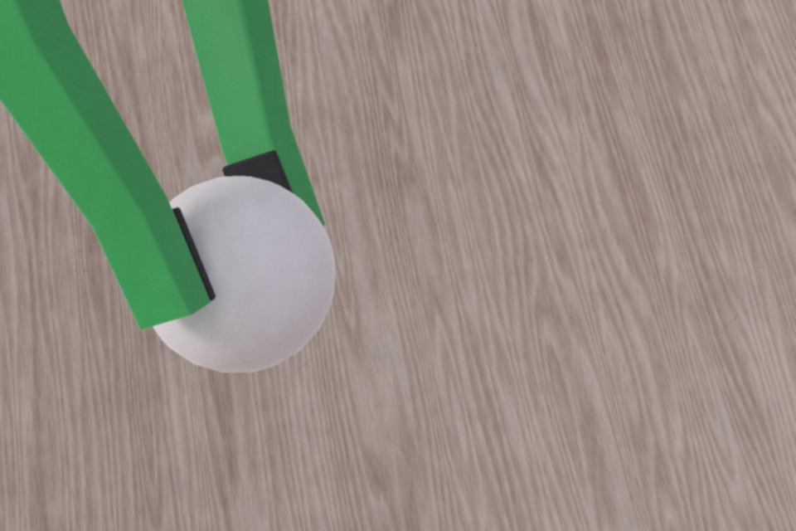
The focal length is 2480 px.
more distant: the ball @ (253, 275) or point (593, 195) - Point (593, 195).
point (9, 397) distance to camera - 2.06 metres.
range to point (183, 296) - 0.51 metres.
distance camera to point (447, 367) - 2.10 metres.
